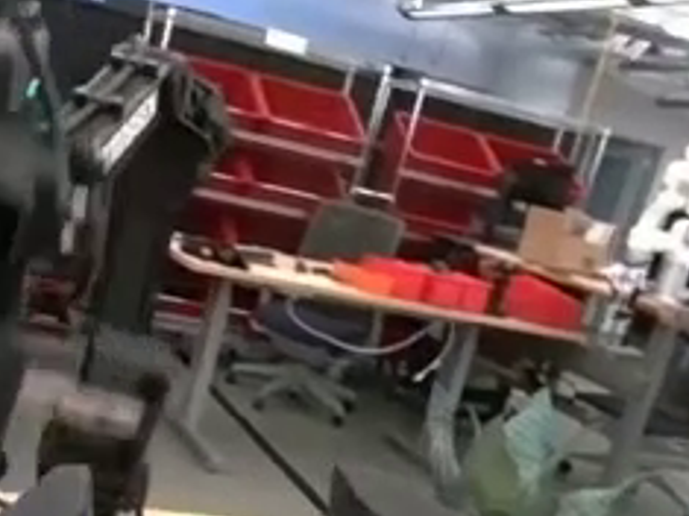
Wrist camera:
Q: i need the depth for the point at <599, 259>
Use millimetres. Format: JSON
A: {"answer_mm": 4070}
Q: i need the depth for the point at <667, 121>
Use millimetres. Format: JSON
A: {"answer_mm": 5915}
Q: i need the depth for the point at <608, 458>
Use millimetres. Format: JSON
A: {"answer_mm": 3824}
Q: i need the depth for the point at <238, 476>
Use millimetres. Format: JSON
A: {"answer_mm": 3276}
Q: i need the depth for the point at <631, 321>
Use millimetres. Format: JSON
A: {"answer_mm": 3782}
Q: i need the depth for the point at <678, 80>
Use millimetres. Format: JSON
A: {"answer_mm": 5963}
